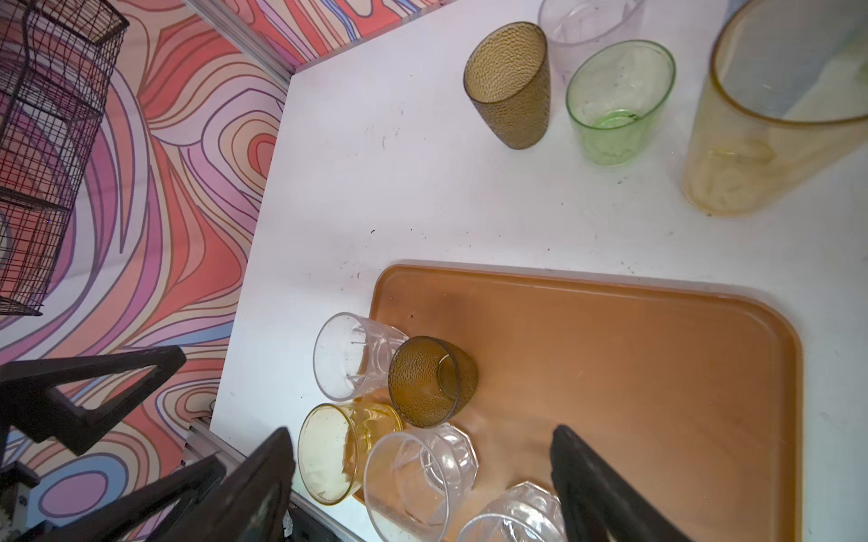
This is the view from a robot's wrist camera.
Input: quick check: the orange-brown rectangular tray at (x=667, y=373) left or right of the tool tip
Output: right
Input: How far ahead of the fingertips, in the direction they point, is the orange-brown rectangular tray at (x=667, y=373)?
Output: 12.0 centimetres
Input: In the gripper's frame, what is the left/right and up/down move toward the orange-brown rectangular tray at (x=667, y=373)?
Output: right: 20.6 centimetres / down: 9.4 centimetres
